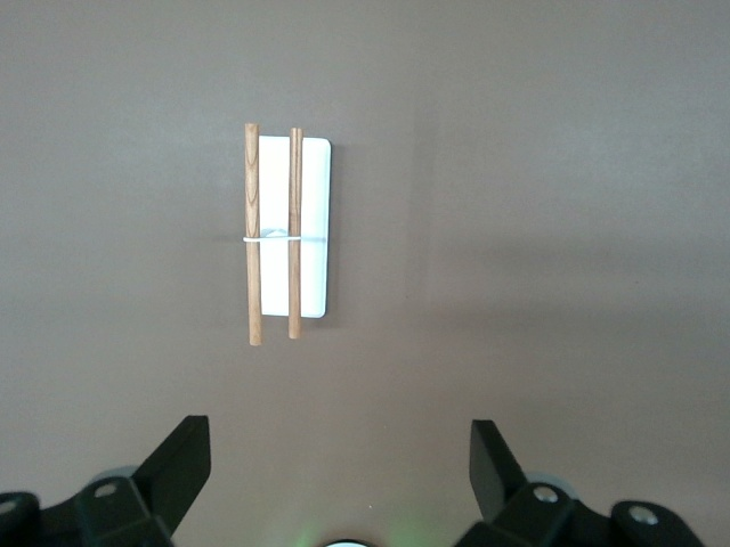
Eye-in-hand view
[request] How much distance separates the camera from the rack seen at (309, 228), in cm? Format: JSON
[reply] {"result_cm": 59.2}
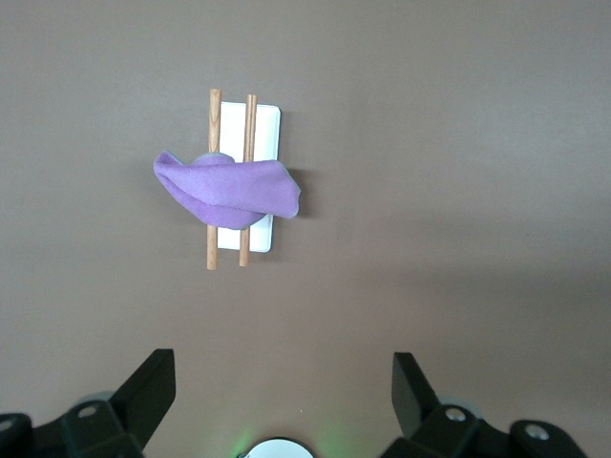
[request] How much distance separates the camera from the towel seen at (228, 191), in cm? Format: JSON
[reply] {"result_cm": 48.2}
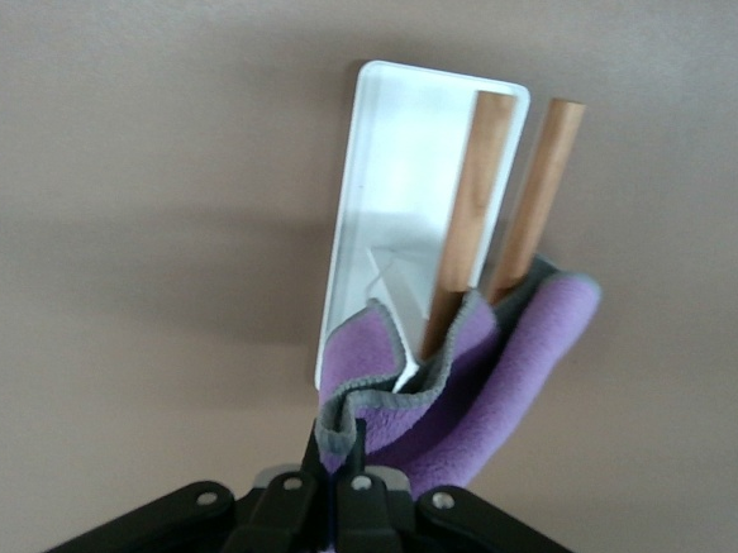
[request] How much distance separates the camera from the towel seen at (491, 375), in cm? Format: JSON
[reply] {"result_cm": 21.1}
